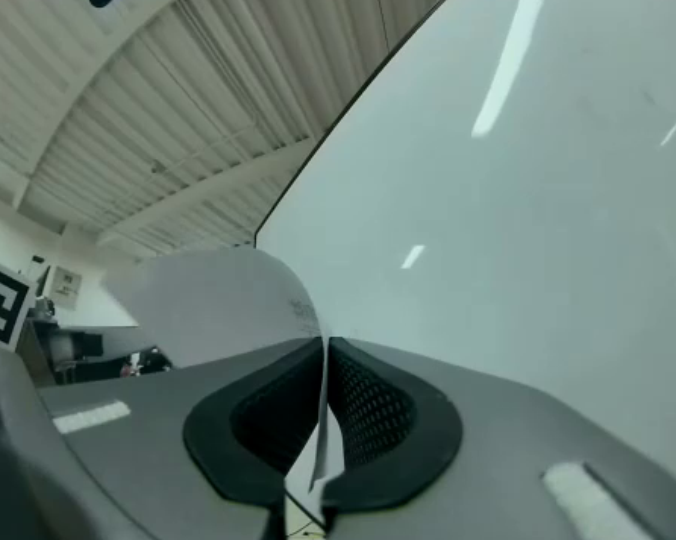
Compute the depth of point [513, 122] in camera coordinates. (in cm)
16.5cm

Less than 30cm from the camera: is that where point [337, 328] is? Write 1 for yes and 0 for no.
0

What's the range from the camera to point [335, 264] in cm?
41.9cm

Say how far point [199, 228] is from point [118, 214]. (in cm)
115.2cm

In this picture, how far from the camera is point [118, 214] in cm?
226.2cm

